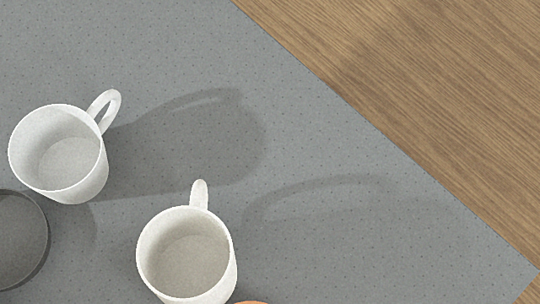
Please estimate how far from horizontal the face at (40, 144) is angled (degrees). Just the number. 83
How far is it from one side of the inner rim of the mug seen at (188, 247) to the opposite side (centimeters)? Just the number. 7.7
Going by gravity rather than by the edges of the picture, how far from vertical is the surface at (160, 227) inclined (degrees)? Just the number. 0
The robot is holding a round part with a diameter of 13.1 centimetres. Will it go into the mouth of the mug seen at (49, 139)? no
